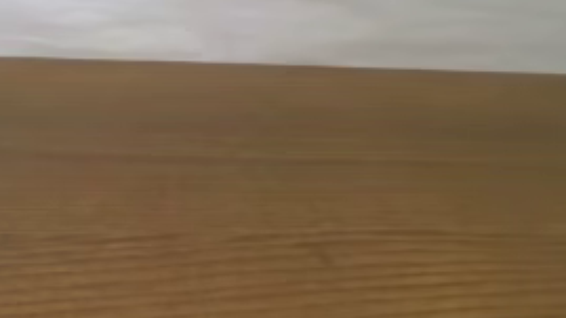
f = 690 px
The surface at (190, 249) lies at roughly 399mm from the camera.
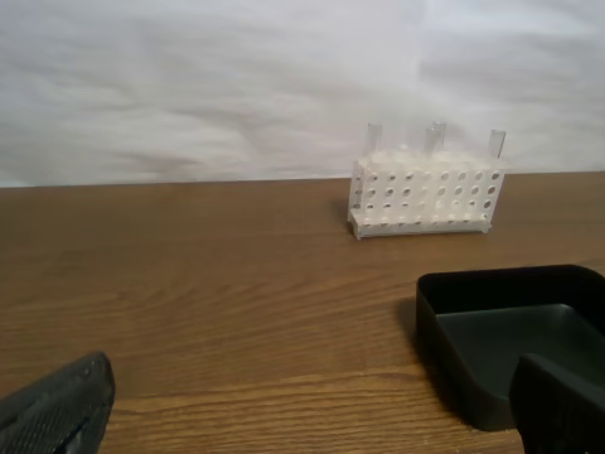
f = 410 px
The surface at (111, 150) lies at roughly 576mm from the camera.
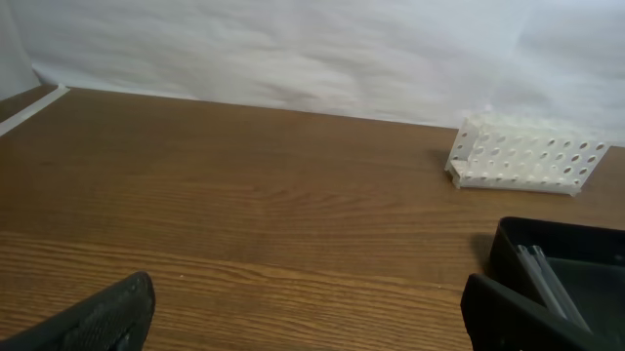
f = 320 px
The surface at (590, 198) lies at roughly 446mm from the camera.
